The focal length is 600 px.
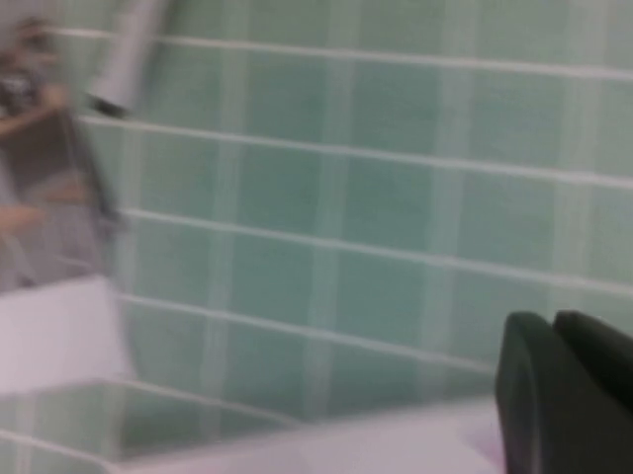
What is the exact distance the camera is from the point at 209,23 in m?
0.27

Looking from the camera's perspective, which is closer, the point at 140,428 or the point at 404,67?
the point at 404,67

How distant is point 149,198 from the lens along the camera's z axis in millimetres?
279

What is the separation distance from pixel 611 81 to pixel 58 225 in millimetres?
250

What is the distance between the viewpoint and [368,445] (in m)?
0.25

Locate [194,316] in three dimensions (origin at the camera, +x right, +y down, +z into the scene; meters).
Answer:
(-0.053, 0.034, 0.276)

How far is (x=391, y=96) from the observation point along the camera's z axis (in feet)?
0.82

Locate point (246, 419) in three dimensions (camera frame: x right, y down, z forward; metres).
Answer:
(-0.028, 0.080, 0.271)

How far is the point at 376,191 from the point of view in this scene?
0.25 metres

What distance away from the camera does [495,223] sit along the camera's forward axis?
0.24 meters

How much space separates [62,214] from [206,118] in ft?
0.28

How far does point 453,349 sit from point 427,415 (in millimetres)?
29

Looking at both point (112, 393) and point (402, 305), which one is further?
point (112, 393)

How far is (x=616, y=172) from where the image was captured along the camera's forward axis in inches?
9.12

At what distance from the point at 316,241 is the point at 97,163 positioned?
0.369 feet

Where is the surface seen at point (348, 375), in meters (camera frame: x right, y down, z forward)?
(0.017, 0.057, 0.259)

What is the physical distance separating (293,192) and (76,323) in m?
0.12

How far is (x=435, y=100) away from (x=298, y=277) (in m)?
0.10

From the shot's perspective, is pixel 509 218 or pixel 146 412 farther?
pixel 146 412

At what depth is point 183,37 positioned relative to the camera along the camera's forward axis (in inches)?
10.75

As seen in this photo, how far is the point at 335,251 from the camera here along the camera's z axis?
0.26 meters
